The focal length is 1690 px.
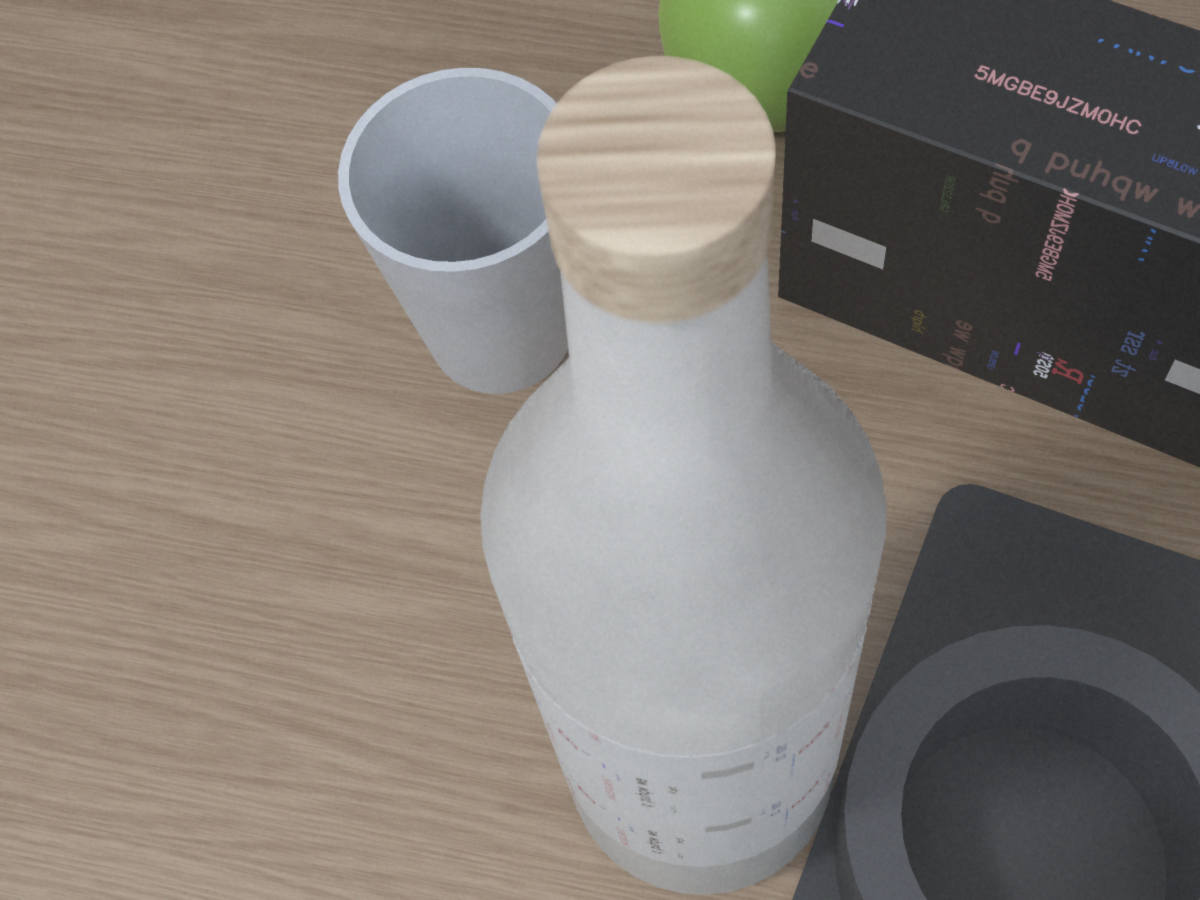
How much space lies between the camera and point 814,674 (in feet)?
1.022

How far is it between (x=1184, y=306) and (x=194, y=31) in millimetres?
362

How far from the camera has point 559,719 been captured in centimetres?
35.1

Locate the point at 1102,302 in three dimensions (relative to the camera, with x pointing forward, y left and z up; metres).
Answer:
(0.462, -0.138, 0.040)

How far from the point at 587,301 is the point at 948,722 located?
263 millimetres

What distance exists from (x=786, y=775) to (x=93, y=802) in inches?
8.99

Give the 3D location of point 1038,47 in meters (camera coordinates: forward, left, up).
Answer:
(0.447, -0.116, 0.107)

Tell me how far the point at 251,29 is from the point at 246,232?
8.7cm

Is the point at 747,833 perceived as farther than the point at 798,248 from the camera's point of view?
No

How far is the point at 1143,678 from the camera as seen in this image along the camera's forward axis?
0.436 meters

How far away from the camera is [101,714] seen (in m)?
0.505

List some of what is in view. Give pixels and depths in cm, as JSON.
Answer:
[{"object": "cup", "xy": [462, 204], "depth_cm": 52.6}]

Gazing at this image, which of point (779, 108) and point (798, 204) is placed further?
point (779, 108)

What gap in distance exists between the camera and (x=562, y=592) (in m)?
0.293

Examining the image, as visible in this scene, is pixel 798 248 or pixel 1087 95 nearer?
pixel 1087 95

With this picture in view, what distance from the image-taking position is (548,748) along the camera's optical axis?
1.610 ft

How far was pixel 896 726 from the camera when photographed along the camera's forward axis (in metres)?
0.436

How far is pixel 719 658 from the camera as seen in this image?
292mm
